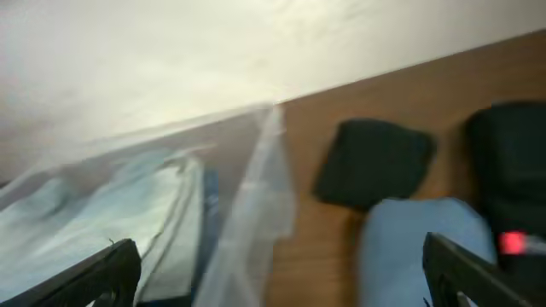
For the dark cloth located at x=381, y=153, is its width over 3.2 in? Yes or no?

Yes

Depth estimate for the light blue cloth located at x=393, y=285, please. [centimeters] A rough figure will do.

Approximately 20 cm

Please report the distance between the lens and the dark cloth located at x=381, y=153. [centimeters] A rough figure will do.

Approximately 31 cm

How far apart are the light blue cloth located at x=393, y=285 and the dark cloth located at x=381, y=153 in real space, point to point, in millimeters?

Approximately 152 mm

